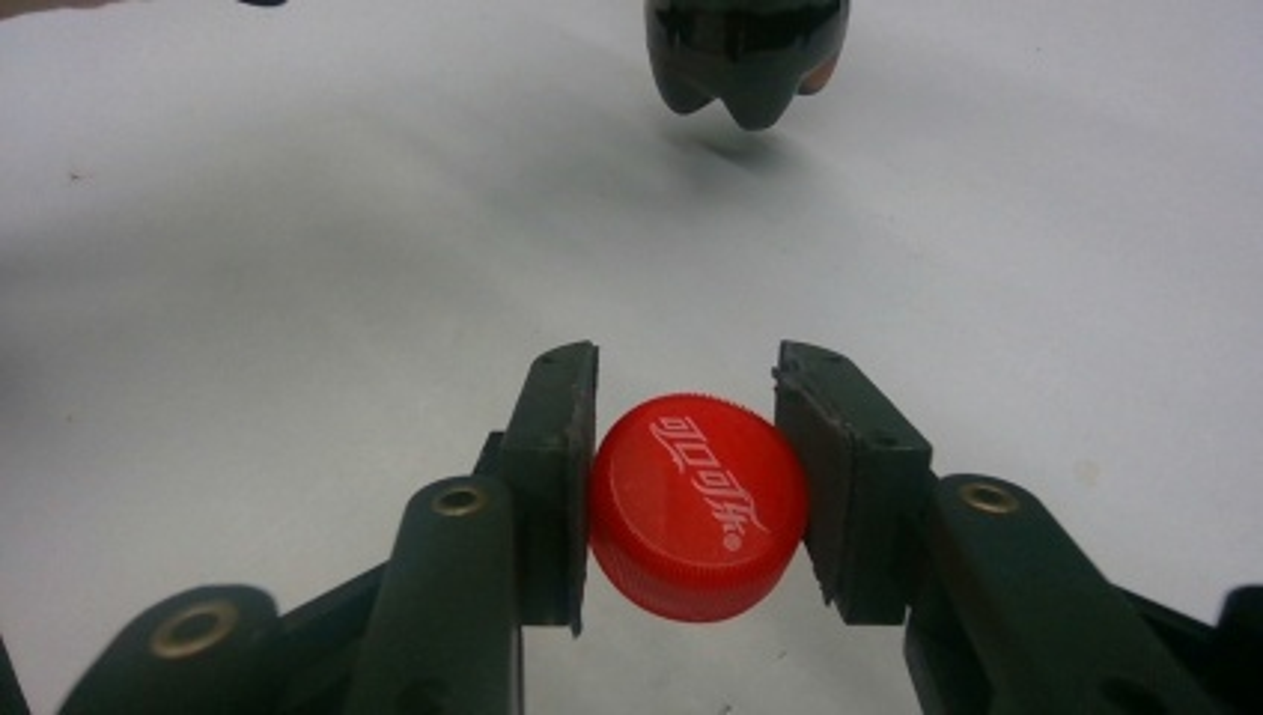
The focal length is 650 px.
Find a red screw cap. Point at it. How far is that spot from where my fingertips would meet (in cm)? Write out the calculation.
Where the fingertips would meet: at (681, 394), depth: about 11.2 cm
Red screw cap: at (695, 504), depth: about 8.1 cm
Ahead = object depth - fingertip depth = 8.1 - 11.2 = -3.1 cm
Right of the fingertips: about -0.1 cm
Down from the fingertips: about 1.2 cm
Straight-line distance = sqrt(ahead^2 + right^2 + down^2) = sqrt((-3.1)^2 + (-0.1)^2 + 1.2^2) = 3.3 cm
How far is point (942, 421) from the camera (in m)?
0.178
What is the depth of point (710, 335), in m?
0.202
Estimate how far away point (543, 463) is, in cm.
7.4
